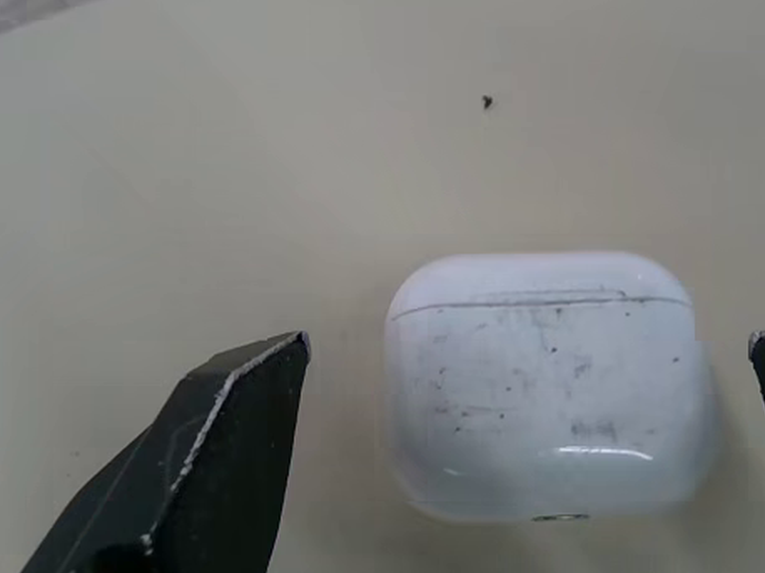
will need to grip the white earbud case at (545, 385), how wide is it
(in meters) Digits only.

0.049

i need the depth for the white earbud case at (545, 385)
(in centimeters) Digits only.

9.5

